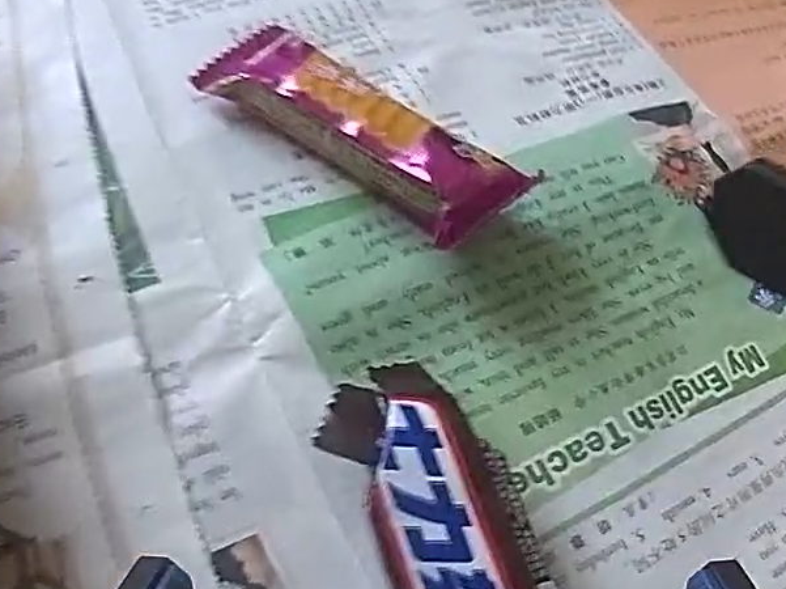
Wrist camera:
Query: How far is the pink wafer bar from me, looking through this camera? [centimeters] Return JSON.
Result: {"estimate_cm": 18.1}
Query: Determine whether the pink wafer bar is narrower than 5 centimeters. Return JSON.
Result: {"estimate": true}
